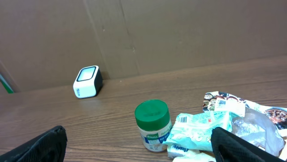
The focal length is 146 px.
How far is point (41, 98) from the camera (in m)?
0.685
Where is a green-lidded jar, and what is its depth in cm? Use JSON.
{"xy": [153, 125], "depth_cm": 25.3}
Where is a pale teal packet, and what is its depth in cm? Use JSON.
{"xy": [197, 131], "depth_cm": 24.0}
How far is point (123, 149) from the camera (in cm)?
31.2
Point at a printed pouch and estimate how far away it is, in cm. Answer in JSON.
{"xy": [279, 115], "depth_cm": 25.7}
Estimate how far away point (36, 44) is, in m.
0.700
